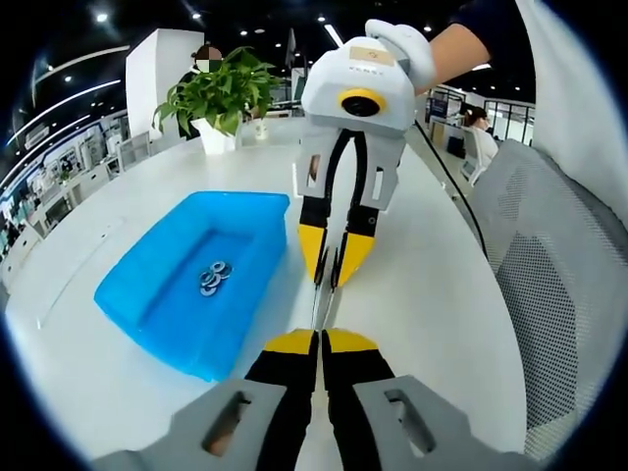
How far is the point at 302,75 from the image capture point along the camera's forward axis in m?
1.467

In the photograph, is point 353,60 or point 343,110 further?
point 343,110

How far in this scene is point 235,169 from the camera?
42.3 cm

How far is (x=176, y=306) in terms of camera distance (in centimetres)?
14.1

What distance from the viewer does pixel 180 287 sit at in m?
0.158

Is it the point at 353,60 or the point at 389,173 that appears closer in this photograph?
the point at 353,60

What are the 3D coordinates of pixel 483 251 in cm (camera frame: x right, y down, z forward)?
(21.0, 1.9, 20.1)

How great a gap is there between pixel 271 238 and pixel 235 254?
0.057 m

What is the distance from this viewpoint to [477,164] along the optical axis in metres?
1.411

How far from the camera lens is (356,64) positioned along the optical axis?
3.05 inches

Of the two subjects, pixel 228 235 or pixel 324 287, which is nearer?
pixel 324 287

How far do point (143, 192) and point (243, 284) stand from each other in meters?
0.464

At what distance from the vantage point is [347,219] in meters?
0.156

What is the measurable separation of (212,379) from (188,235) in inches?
6.25

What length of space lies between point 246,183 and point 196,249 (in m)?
0.182

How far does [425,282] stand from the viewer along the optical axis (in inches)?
6.71

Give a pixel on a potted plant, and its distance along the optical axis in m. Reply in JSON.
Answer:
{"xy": [221, 88], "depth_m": 0.369}

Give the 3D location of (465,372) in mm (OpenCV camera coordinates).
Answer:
(107, 98, 96)
